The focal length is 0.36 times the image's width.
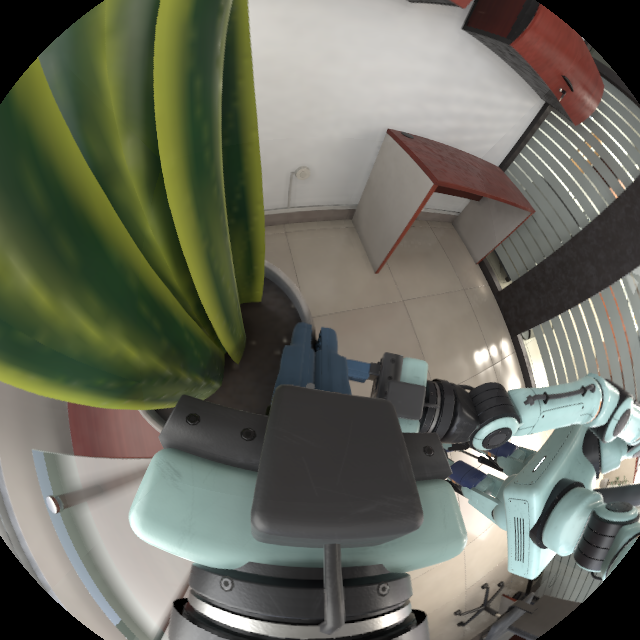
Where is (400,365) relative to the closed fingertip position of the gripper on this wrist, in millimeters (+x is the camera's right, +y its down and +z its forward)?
(85, 30, 62)

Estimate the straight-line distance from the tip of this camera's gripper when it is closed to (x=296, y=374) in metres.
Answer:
0.055

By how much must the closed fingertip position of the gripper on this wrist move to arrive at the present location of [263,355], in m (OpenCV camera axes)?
(-0.034, 0.009, 0.000)

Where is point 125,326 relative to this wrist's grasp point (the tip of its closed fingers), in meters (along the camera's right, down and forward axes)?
(-0.039, -0.014, -0.117)

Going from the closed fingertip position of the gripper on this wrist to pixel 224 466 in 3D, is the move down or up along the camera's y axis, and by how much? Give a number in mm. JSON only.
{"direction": "down", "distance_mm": 24}

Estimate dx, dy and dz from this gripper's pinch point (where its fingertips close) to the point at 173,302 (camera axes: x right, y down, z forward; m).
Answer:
(-0.043, -0.021, -0.092)

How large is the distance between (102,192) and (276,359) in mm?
144

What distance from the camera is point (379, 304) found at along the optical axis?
1323 millimetres

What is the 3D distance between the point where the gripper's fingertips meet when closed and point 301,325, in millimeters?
19

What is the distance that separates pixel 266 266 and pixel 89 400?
14.8 cm

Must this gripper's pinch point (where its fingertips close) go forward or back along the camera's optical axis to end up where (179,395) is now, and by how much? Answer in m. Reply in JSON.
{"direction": "back", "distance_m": 0.070}

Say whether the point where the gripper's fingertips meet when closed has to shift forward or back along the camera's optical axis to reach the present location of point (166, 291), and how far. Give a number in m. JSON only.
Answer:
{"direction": "back", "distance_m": 0.097}

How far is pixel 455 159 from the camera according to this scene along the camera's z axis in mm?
887

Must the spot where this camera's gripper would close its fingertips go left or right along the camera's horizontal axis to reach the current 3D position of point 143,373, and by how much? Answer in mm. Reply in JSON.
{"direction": "left", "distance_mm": 45}

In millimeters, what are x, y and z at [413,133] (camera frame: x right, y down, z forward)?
(514, -1024, 915)

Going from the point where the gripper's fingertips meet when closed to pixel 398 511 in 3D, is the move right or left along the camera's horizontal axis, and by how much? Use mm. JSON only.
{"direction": "right", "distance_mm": 19}

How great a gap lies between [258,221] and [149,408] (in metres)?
0.098

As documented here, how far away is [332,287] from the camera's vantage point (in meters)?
1.310

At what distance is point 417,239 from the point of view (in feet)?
5.253

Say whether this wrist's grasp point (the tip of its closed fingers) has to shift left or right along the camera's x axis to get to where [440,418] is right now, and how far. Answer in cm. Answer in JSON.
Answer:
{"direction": "right", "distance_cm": 12.1}
